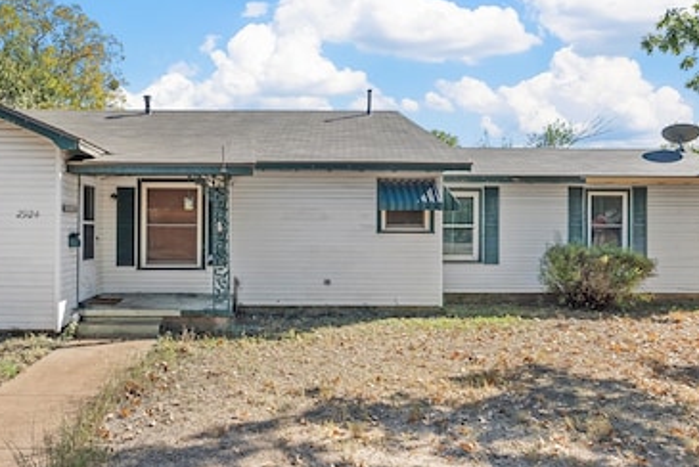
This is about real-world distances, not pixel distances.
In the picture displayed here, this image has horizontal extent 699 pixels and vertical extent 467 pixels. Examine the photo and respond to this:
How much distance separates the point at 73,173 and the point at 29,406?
4.54 meters

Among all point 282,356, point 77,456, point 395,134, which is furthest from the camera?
point 395,134

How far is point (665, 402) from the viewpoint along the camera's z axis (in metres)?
6.96

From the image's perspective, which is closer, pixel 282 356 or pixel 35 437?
pixel 35 437

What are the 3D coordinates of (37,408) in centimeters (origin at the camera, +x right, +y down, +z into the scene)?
(-296, 167, 578)

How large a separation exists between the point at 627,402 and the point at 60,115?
12.6m

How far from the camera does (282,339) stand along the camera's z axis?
950 cm

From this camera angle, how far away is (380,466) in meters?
4.75

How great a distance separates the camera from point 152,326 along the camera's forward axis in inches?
376

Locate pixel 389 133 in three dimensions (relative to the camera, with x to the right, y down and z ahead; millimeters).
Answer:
(766, -2089, 13645)

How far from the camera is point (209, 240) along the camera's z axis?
11701 millimetres

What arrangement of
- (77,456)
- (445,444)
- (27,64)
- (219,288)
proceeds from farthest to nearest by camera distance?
(27,64) > (219,288) > (445,444) > (77,456)

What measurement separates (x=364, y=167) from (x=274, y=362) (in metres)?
4.48

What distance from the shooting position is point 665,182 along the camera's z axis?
1462 centimetres

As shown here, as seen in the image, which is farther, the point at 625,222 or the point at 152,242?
the point at 625,222

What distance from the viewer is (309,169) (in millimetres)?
11317

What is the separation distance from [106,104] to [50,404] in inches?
1196

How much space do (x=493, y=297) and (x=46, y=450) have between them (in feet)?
36.0

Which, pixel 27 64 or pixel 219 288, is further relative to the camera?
pixel 27 64

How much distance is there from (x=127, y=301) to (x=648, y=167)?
11318mm

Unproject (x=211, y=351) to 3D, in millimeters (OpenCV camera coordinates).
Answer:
(-1873, 1583, 8539)

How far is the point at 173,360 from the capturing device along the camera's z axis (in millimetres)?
7860

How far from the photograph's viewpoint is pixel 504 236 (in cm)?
1424
